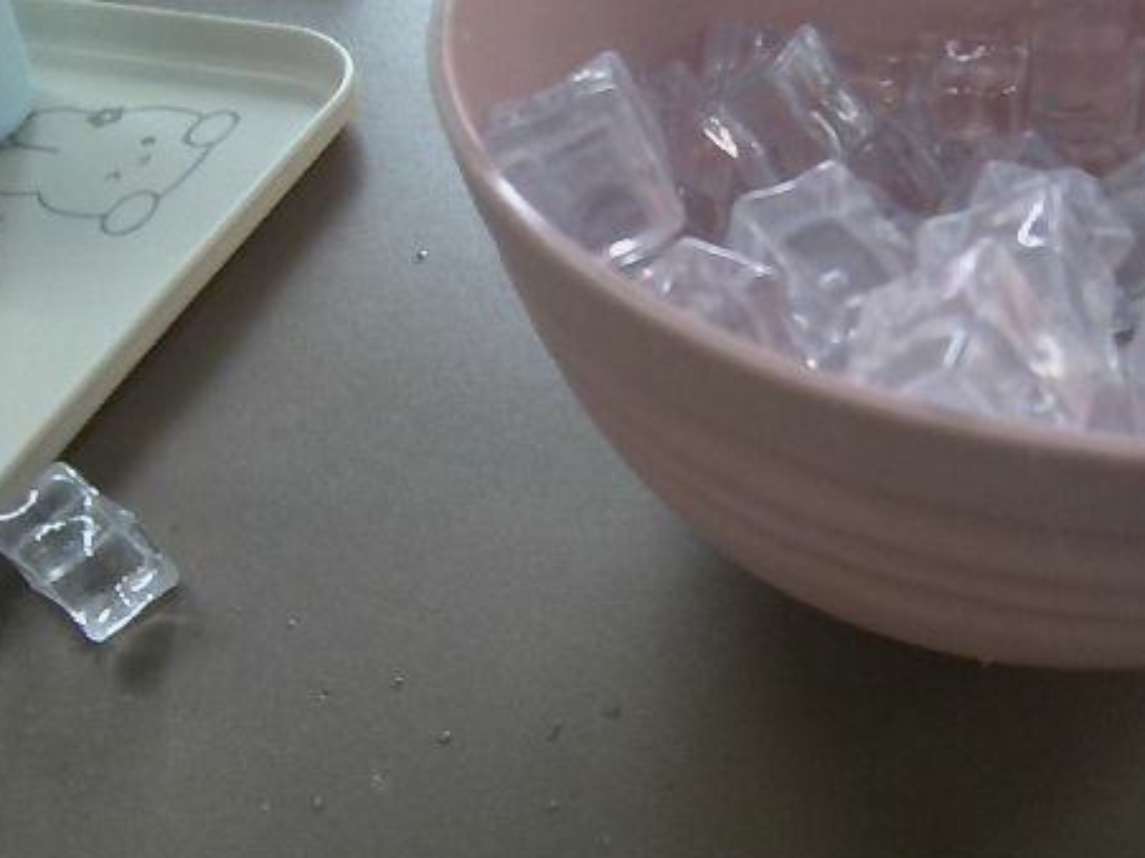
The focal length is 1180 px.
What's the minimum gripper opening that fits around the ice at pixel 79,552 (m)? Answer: 0.029
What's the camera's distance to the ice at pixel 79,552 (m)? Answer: 0.226
